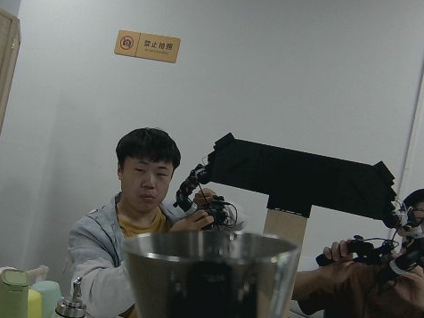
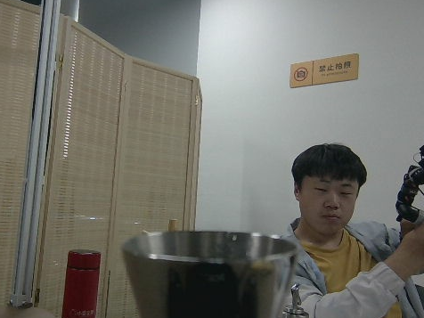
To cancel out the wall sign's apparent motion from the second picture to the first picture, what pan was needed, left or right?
left
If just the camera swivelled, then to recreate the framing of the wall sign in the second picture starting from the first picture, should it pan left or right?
left
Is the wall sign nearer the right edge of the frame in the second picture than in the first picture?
yes
